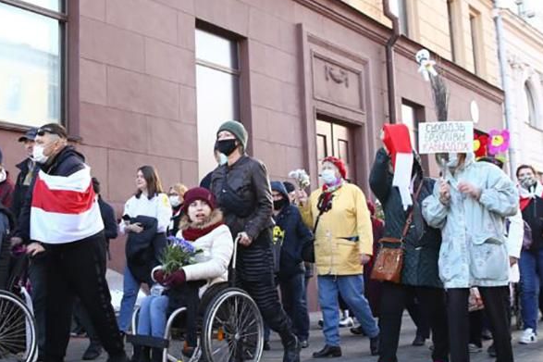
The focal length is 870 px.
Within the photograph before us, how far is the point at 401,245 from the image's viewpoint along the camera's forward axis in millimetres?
7393

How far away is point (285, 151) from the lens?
51.2 feet

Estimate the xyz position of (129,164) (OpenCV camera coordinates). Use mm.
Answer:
(-1930, -228, 11795)

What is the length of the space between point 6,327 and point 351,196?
154 inches

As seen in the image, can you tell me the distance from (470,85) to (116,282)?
17.1 metres

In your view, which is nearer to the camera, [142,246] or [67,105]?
[142,246]

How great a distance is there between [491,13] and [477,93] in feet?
10.8

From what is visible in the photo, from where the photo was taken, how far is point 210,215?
6644 millimetres

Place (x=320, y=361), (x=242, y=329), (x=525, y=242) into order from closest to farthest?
1. (x=242, y=329)
2. (x=320, y=361)
3. (x=525, y=242)

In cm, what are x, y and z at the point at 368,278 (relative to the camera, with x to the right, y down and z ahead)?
(116, 116, 1061)

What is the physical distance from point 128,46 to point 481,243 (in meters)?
6.85

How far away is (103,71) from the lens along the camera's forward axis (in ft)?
37.7

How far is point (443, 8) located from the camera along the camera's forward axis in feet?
79.4

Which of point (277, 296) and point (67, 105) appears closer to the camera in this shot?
point (277, 296)

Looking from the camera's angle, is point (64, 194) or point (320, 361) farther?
point (320, 361)

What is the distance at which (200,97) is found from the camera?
13.9 m

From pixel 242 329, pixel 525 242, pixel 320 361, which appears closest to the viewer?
pixel 242 329

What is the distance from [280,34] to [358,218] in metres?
7.66

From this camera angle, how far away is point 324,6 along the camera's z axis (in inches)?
676

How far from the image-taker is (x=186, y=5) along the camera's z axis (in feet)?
43.3

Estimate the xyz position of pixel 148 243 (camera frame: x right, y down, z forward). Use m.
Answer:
(-1.28, 0.64, 9.06)

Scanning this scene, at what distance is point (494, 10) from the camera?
2786cm

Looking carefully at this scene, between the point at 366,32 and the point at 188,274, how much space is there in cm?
1362
